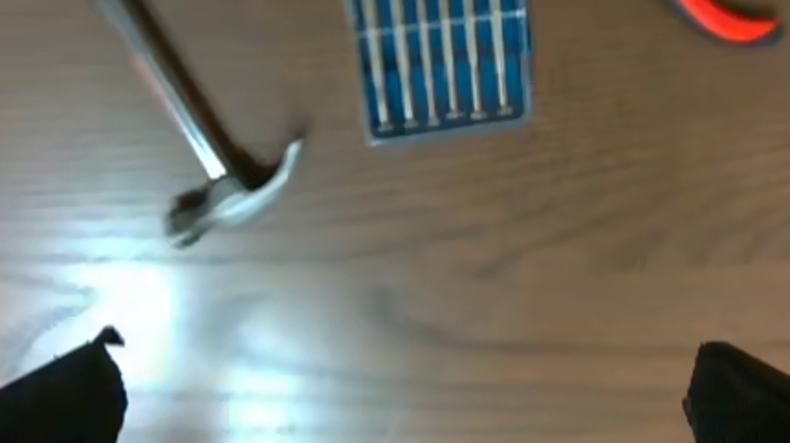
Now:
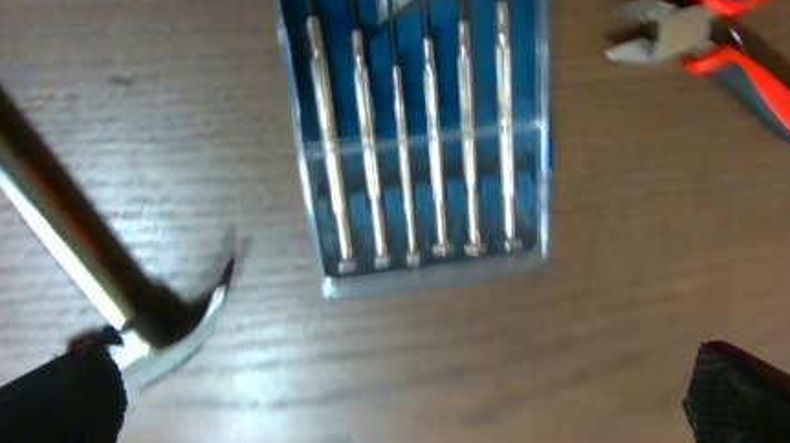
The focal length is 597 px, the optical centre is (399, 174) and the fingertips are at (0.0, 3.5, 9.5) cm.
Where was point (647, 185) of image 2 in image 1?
[602, 71]
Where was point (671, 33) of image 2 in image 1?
out of view
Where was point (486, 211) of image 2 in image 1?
[485, 85]
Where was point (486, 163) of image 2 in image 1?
[484, 47]
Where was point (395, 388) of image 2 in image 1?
[422, 242]
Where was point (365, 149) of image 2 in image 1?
[397, 35]
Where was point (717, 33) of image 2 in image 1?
out of view
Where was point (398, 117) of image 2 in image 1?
[419, 11]
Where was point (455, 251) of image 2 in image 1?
[464, 117]
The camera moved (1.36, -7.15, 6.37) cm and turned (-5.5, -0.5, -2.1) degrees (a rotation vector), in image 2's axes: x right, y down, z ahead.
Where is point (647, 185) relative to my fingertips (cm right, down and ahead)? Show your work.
In image 1: (602, 71)
Lens distortion: small
Corrected for the turn = (602, 71) rotated by (5.5, 0.5, 2.1) degrees = (617, 18)
Shift in y = 18 − 185 = -167 px
Pixels from centre = 18 − 174 = -156 px
Depth = (focal length × move down − pixels from centre × move ahead) ÷ shift = (597 × (-7.15) − (-156) × 6.37) ÷ (-167) = (-4268.55 − (-993.72)) ÷ (-167) = -3274.83 ÷ (-167) = 19.6 cm
Right of the camera = (x − centre x) × depth ÷ focal length = (647 − 399) × 19.6 ÷ 597 = 8.1 cm
Down from the camera = (y − centre y) × depth ÷ focal length = (185 − 174) × 19.6 ÷ 597 = 0.4 cm
Offset = (right, down, depth) − fingertips = (8.1, 0.4, 19.6) − (0.0, 3.5, 9.5) = (8.1, -3.1, 10.1) cm
Would closing now pinch that exact spot? no
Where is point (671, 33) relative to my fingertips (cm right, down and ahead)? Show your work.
In image 1: out of view, so can't triangulate
Depth by eye ≈ 16.8 cm
Right of the camera = (x − centre x) × depth ÷ focal length = (671 − 399) × 16.8 ÷ 597 = 7.7 cm
Down from the camera = (y − centre y) × depth ÷ focal length = (33 − 174) × 16.8 ÷ 597 = -4.0 cm
Offset = (right, down, depth) − fingertips = (7.7, -4.0, 16.8) − (0.0, 3.5, 9.5) = (7.7, -7.5, 7.3) cm
Would closing now pinch that exact spot? no
